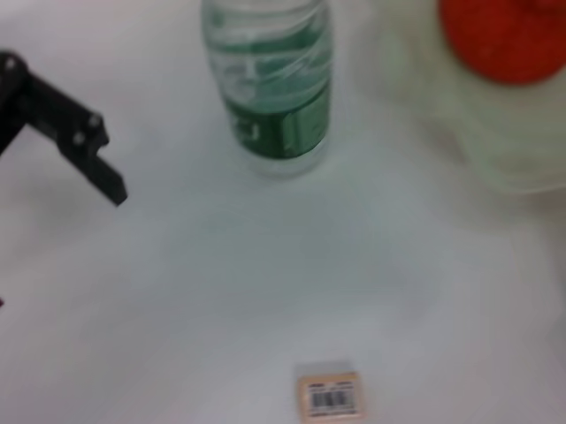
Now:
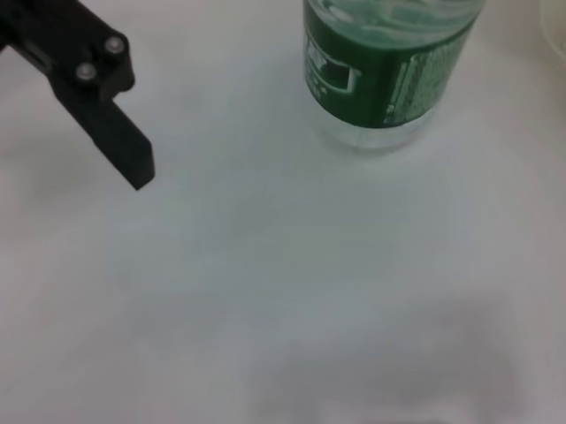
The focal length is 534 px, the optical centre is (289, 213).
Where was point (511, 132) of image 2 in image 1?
[386, 153]
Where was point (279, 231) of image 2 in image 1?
[225, 239]
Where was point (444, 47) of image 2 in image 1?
[309, 106]
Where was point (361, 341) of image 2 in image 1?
[287, 310]
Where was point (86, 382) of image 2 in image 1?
[93, 359]
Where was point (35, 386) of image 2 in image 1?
[56, 366]
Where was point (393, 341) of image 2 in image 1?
[309, 308]
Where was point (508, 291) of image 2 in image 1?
[388, 265]
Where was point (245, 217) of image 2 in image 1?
[199, 231]
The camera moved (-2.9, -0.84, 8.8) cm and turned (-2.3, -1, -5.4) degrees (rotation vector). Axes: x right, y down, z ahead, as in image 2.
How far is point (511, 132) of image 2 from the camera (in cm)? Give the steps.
In image 1: (386, 153)
Lens distortion: small
Corrected for the turn = (386, 153) rotated by (2.3, 1, 5.4) degrees = (402, 141)
Parallax in x = 402 - 511 = -109 px
Pixels from centre = 402 - 289 = 113 px
Depth = (focal length · move right - pixels from centre · move ahead) / parallax = (534 · (-2.9) - 113 · 8.8) / (-109) = (-1548.6 - 994.4) / (-109) = -2543 / (-109) = 23.3 cm
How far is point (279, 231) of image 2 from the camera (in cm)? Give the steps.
In image 1: (225, 239)
Lens distortion: small
Corrected for the turn = (225, 239) rotated by (2.3, 1, 5.4) degrees = (233, 212)
Parallax in x = 233 - 279 = -46 px
Pixels from centre = 233 - 289 = -56 px
Depth = (focal length · move right - pixels from centre · move ahead) / parallax = (534 · (-2.9) - (-56) · 8.8) / (-46) = (-1548.6 - (-492.8)) / (-46) = -1055.8 / (-46) = 23.0 cm
